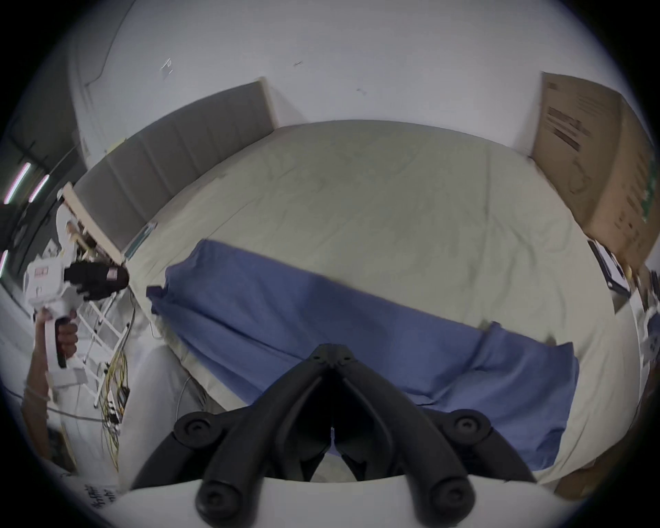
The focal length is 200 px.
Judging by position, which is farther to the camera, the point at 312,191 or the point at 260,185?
the point at 260,185

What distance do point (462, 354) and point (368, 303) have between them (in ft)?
0.41

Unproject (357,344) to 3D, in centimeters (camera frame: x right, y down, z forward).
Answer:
(2.9, 8.4, 19.3)

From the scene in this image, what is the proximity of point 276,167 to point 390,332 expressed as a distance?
54.7cm

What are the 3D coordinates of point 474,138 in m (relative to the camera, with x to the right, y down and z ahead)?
(0.646, -0.563, 0.597)

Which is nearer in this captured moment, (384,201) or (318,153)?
(384,201)

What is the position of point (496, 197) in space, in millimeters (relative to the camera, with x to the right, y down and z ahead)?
(383, -154, 325)

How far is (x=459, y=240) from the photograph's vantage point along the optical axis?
10.52 inches

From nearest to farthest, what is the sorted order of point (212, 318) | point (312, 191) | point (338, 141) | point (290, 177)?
1. point (212, 318)
2. point (312, 191)
3. point (290, 177)
4. point (338, 141)

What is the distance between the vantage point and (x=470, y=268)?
0.23 meters

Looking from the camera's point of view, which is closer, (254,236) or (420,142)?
(254,236)

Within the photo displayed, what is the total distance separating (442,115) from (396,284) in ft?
3.19

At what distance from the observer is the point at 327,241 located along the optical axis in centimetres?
30.4

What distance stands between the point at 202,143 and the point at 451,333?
3.522ft

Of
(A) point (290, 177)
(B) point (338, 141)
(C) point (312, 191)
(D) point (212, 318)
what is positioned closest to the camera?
(D) point (212, 318)

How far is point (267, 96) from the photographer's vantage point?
2.855 feet

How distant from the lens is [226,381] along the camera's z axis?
182mm

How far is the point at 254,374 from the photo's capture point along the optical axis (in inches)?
7.18

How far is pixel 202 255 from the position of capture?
1.064 feet

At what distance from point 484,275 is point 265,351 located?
30.4cm

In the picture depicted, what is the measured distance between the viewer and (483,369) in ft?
0.47

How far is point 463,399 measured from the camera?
0.12 metres

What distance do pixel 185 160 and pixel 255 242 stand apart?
2.335 feet
